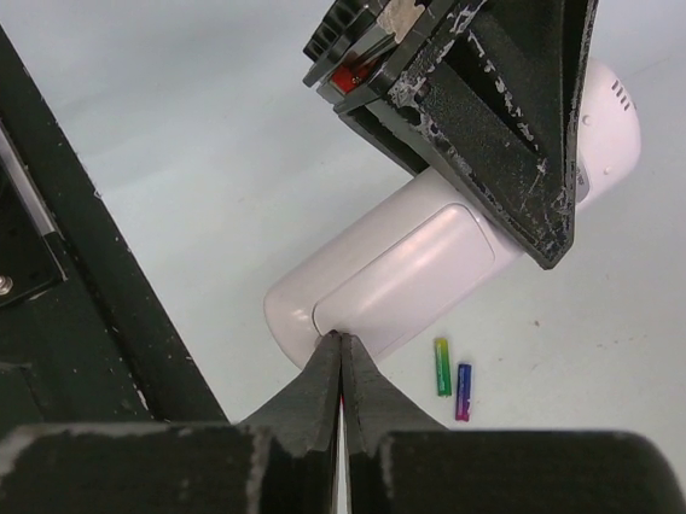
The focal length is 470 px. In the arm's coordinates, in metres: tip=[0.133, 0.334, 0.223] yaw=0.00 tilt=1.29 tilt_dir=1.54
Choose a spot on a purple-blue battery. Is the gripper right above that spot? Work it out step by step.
Purple-blue battery: at (464, 371)
Going straight down, the gripper lands at: (312, 429)
Error right in the image ≈ 0.114 m
Error up in the image ≈ 0.043 m
Image right, in the arm's axes = (cos(yaw), sin(yaw)) = (cos(0.00), sin(0.00)) = (1.000, 0.000)
Image up, in the arm's axes = (-sin(yaw), cos(yaw)) = (0.000, 1.000)
Move = error right × image right + error up × image up = 0.114 × (1.000, 0.000) + 0.043 × (0.000, 1.000) = (0.114, 0.043) m
New position = tip + move = (0.133, 0.334) + (0.114, 0.043) = (0.247, 0.377) m
Distance to move = √(0.114² + 0.043²) = 0.122 m
Lined up (within 0.02 m)? 0.122 ≥ 0.02, so no
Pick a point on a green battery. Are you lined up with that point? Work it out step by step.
Green battery: at (442, 349)
Going straight down, the gripper lands at: (312, 429)
Error right in the image ≈ 0.098 m
Error up in the image ≈ 0.059 m
Image right, in the arm's axes = (cos(yaw), sin(yaw)) = (cos(0.00), sin(0.00)) = (1.000, 0.000)
Image up, in the arm's axes = (-sin(yaw), cos(yaw)) = (0.000, 1.000)
Move = error right × image right + error up × image up = 0.098 × (1.000, 0.000) + 0.059 × (0.000, 1.000) = (0.098, 0.059) m
New position = tip + move = (0.133, 0.334) + (0.098, 0.059) = (0.231, 0.393) m
Distance to move = √(0.098² + 0.059²) = 0.114 m
Lined up (within 0.02 m)? 0.114 ≥ 0.02, so no
